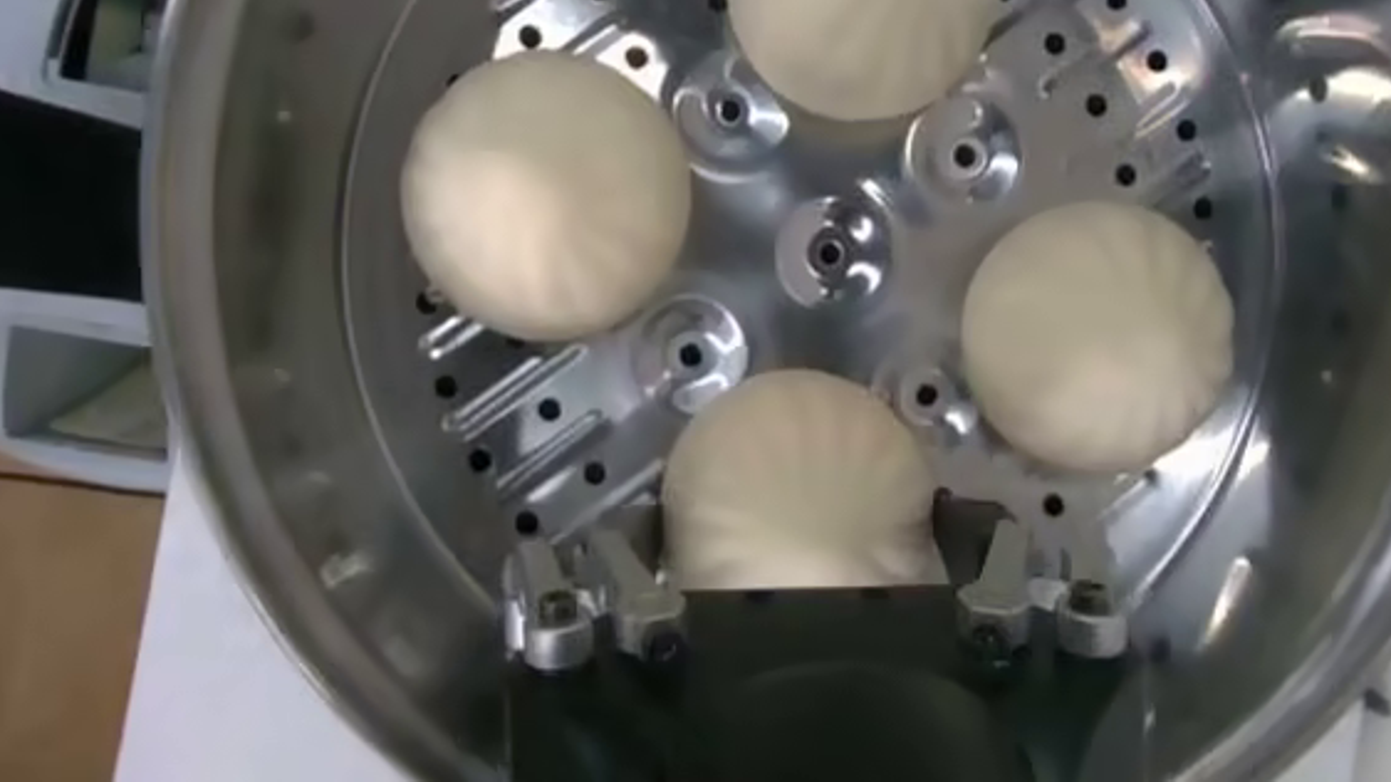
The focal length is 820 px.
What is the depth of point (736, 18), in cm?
21.5
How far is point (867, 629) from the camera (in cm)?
15.5
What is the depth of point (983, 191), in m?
0.248
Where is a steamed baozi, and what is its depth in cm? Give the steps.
Location: (803, 486)
Edge pixels: (663, 483), (930, 473)
Size in the image = √((930 − 663)² + (483 − 473)²) = 267 px
True size ≈ 7.7 cm
Distance = focal length × true size / size in the image = 820 × 7.7 / 267 = 23.6 cm
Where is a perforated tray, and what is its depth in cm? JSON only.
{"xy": [837, 248], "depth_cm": 24.6}
